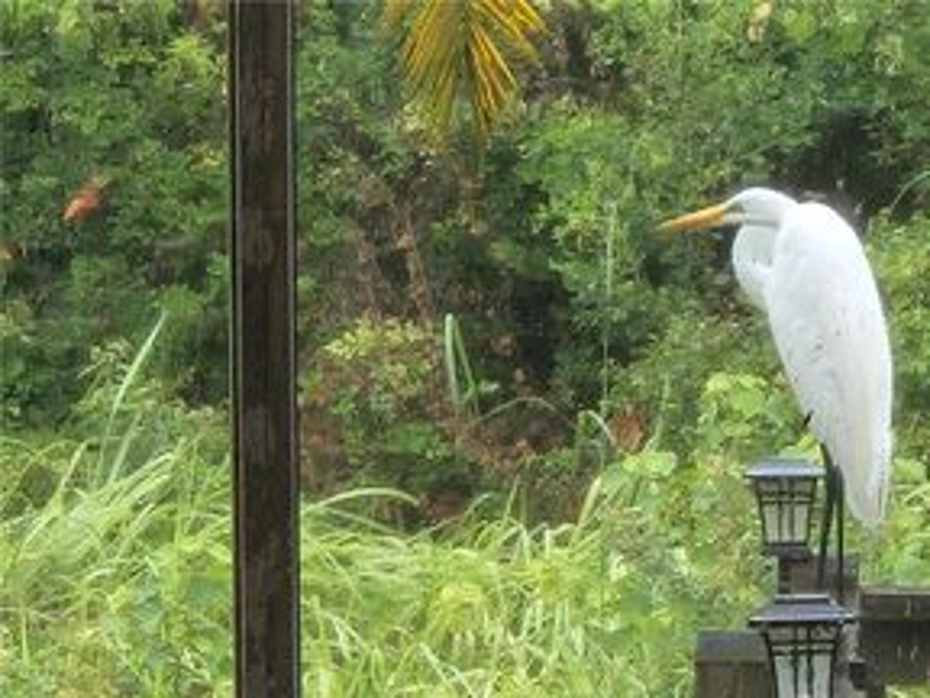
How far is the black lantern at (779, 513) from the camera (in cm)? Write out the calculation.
Endpoints: (778, 456), (778, 557)
Real span ≈ 11.5 cm
Span in the image = 557 − 456 = 101 px
Focal length ≈ 9580 px
Depth = focal length × real span / span in the image = 9580 × 11.5 / 101 = 1090.8 cm
